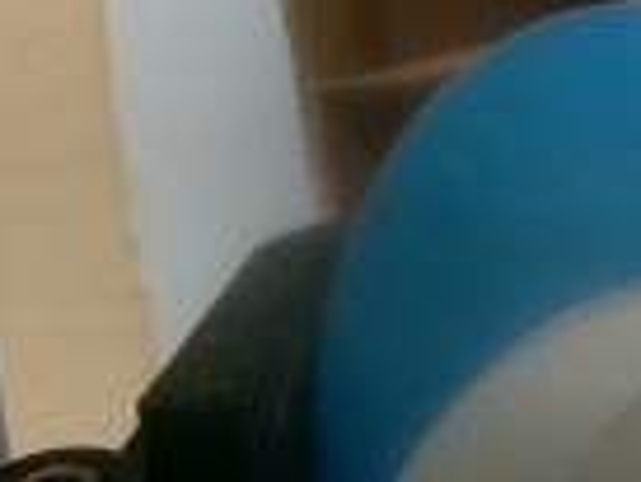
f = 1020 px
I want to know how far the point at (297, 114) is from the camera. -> Estimated at 18.3 inches.
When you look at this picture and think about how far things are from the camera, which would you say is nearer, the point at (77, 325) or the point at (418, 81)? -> The point at (418, 81) is closer to the camera.
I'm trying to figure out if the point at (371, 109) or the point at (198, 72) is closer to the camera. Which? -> The point at (371, 109) is closest.
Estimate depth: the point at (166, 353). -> That's 19.3 inches.
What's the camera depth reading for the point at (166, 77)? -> It's roughly 19.0 inches from the lens.
